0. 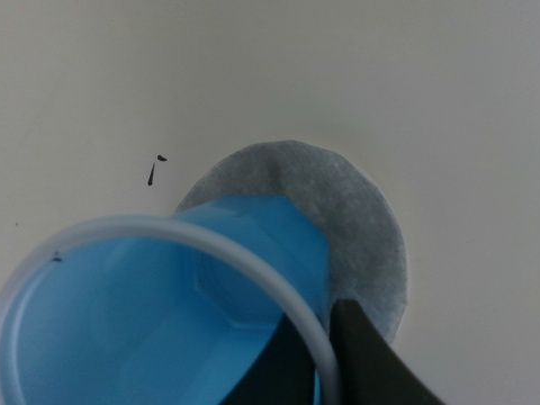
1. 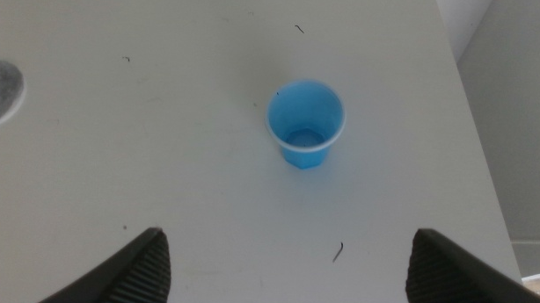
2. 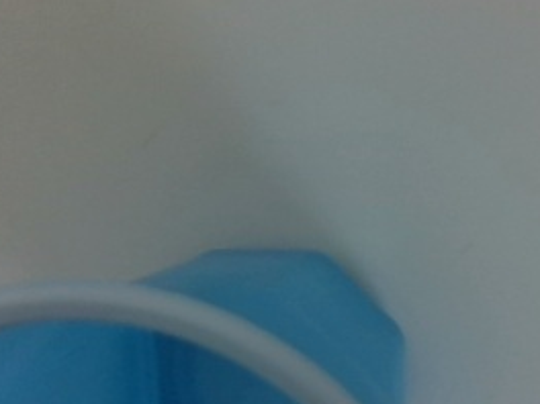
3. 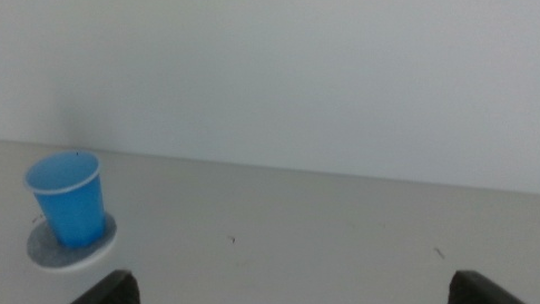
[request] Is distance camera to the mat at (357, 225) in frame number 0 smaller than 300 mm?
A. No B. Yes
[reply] B.
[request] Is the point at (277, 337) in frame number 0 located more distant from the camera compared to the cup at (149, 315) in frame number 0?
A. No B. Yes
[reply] A.
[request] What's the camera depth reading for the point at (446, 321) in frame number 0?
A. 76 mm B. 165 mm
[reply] B.
